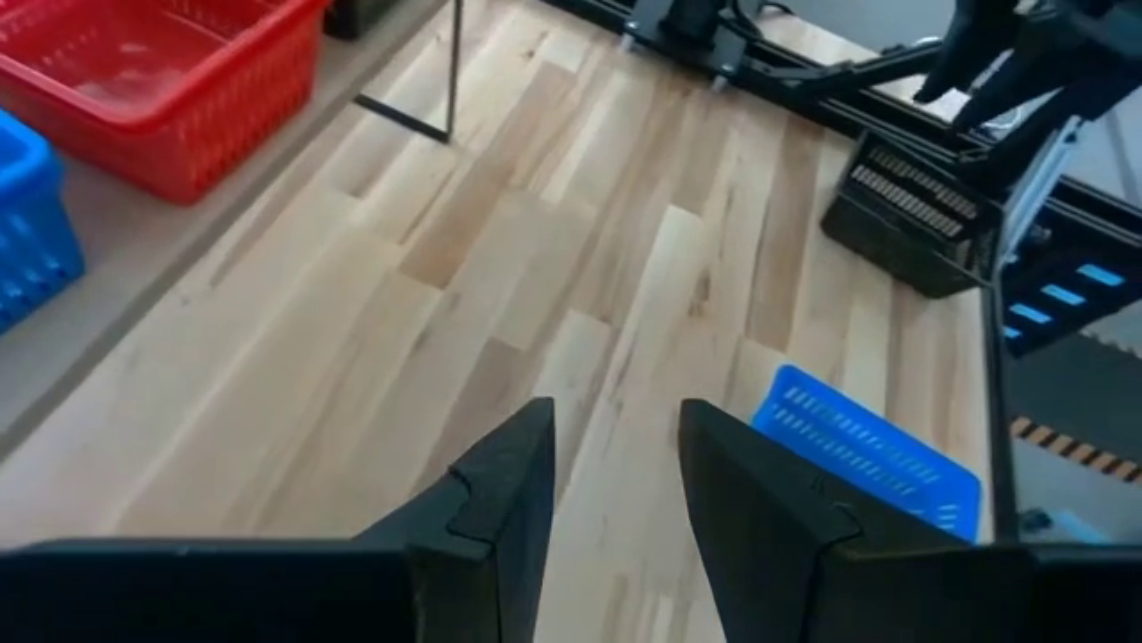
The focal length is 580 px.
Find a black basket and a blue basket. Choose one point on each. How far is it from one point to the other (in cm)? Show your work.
Black basket: pixel (921, 204), depth ≈ 57.3 cm
Blue basket: pixel (810, 418), depth ≈ 40.7 cm
Gap across the image ≈ 25.9 cm
Depth gap = 57.3 − 40.7 = 16.6 cm
Straight-line distance = √(gap across the image² + depth gap²) = √(25.9² + 16.6²) = 30.8 cm
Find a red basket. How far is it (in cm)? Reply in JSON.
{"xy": [104, 81], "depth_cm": 27.1}
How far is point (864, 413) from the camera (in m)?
0.383
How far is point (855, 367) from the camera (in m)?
0.488
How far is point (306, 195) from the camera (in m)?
0.439
